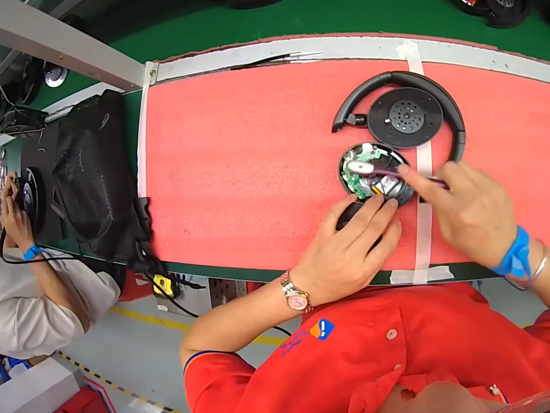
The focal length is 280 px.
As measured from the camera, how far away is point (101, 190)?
370 mm

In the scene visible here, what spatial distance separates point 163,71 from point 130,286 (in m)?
0.781

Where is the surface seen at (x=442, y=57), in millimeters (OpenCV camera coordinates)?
(216, -203, 289)

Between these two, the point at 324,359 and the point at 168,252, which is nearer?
the point at 324,359

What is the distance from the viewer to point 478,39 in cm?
27.5

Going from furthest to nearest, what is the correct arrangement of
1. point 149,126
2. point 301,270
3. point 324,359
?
point 149,126 → point 301,270 → point 324,359

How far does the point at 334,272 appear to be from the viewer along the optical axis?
27.5 centimetres

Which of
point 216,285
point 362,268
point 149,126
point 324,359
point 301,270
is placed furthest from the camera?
point 216,285

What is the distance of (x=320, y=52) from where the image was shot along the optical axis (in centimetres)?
33.3

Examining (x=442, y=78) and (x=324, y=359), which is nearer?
(x=324, y=359)

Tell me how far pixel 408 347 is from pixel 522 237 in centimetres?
16.4

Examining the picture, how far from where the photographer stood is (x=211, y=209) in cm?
37.7

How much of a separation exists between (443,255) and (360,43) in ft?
0.998

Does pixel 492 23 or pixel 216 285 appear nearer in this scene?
pixel 492 23

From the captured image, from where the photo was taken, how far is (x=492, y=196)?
0.669ft

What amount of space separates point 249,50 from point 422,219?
33.1 centimetres

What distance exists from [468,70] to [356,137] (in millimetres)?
188

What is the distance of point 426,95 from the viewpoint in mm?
273

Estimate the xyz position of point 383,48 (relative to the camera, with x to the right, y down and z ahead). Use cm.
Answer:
(13.5, -21.2, 31.2)

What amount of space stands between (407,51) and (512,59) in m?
0.174

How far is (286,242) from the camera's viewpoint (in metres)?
0.355

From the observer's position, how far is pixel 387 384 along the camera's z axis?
0.179 meters

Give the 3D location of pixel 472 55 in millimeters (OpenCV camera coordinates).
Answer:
(265, -215, 279)
